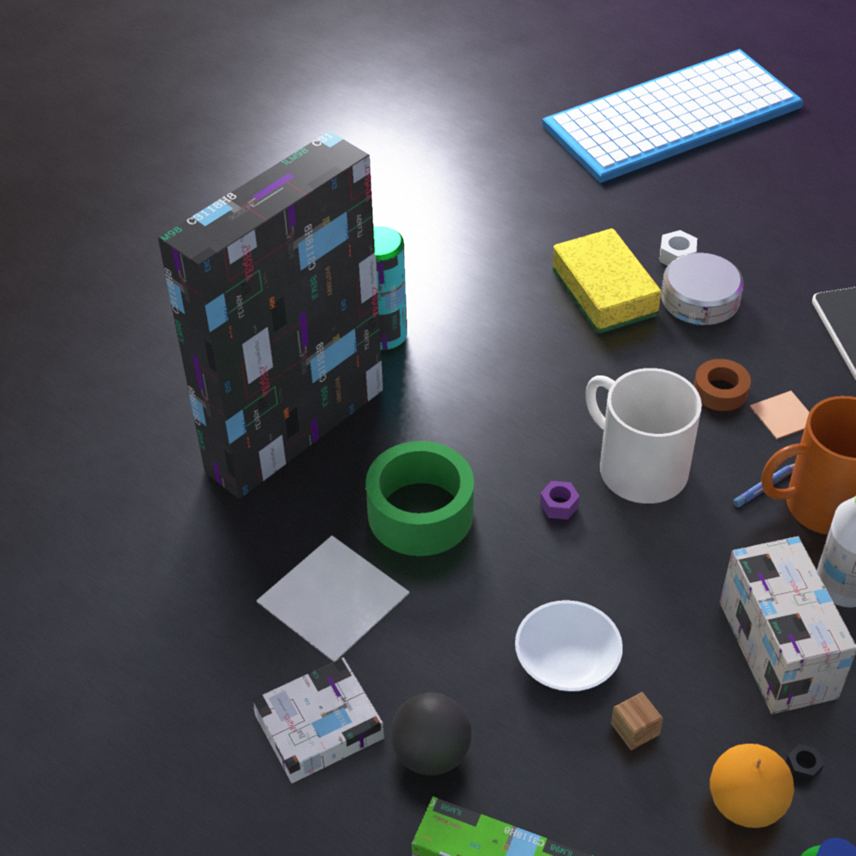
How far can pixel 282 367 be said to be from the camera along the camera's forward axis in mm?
1338

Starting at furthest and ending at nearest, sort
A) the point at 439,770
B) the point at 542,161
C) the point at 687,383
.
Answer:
the point at 542,161 → the point at 687,383 → the point at 439,770

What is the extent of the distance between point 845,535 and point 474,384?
0.423 m

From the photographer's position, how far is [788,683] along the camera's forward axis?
3.934ft

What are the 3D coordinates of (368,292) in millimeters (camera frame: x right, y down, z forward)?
(-57, -130, 1379)

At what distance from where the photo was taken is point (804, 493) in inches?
52.90

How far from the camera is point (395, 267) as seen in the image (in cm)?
144.9

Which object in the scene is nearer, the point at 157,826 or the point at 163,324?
the point at 157,826

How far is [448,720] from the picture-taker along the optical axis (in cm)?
116.2

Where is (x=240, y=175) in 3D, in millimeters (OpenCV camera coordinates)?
(-225, -304, 1734)

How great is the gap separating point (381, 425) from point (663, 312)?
343mm

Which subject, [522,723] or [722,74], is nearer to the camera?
[522,723]

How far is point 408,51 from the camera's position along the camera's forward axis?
6.242 ft

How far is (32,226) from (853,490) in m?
0.964

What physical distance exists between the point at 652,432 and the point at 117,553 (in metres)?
0.533

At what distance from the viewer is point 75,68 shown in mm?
1888

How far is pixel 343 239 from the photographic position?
1305 mm
